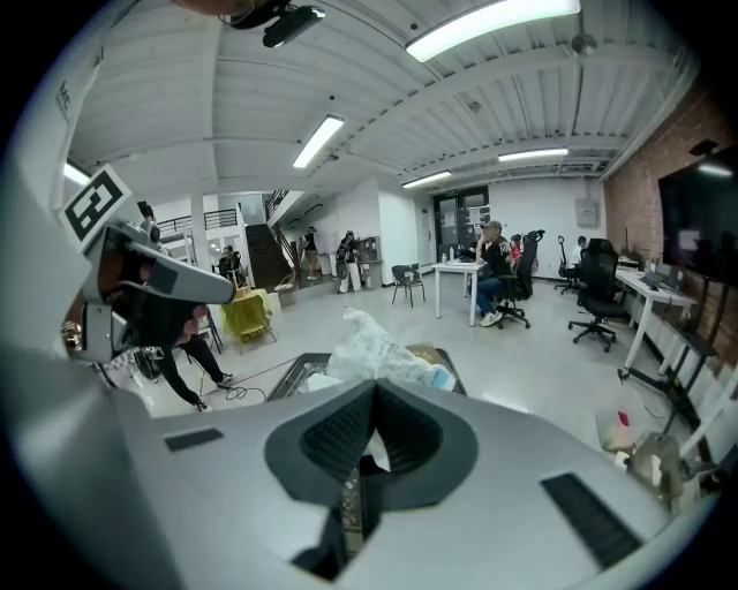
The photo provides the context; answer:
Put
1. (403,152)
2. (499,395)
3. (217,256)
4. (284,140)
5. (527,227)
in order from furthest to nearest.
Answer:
1. (217,256)
2. (527,227)
3. (403,152)
4. (284,140)
5. (499,395)

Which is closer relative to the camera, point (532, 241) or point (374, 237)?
point (532, 241)

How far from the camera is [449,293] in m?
3.421

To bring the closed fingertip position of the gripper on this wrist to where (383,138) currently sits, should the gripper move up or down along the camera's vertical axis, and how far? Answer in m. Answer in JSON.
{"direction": "up", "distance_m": 2.660}

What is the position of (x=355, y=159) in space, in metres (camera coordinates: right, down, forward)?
(-0.356, -2.627, 2.919)

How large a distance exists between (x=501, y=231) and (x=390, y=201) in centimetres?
307.1

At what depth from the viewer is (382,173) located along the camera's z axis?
12.682ft

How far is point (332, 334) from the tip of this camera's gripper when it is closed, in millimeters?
2298

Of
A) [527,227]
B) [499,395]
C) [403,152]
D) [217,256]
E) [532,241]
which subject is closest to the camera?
[499,395]

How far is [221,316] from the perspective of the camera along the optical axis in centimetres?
165.9

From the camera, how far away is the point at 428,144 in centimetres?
258.9

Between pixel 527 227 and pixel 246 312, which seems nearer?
pixel 246 312

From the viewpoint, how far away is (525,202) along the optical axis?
131.45 inches

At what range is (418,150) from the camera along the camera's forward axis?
281.7cm

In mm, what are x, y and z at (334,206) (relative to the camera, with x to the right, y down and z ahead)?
(-1189, -2643, 4938)

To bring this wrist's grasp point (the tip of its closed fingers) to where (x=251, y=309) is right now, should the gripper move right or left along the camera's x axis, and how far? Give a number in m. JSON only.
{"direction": "left", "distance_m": 1.616}

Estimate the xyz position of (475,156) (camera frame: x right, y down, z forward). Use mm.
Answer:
(2081, -2804, 2705)

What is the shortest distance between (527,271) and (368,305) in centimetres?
254.4

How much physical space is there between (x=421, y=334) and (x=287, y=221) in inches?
263.29

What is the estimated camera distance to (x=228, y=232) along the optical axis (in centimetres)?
646.4

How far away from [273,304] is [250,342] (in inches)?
45.85

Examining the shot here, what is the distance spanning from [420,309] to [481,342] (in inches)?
48.75

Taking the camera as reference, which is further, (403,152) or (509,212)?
(509,212)

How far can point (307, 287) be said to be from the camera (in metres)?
4.031

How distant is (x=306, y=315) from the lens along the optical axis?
10.098 feet

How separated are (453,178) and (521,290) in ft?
12.069

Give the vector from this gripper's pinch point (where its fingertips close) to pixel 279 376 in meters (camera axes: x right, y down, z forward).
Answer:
(-0.921, 0.769, 1.389)
